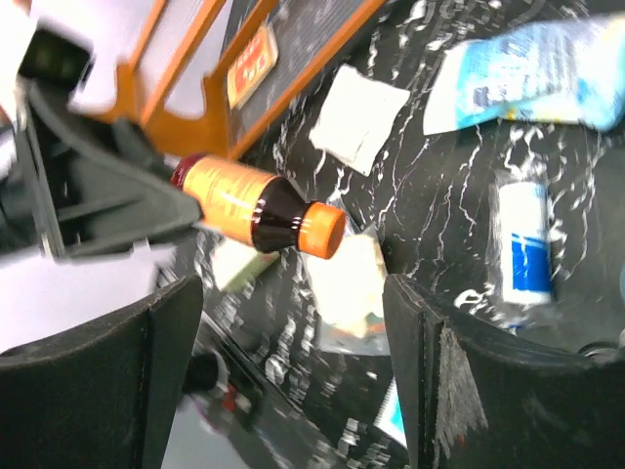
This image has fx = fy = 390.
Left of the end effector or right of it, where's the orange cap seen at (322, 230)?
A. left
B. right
B.
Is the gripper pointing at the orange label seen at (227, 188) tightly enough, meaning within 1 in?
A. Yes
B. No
B.
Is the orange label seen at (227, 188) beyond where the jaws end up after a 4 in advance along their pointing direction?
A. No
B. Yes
A.
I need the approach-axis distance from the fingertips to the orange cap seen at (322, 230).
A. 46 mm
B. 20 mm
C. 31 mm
A.
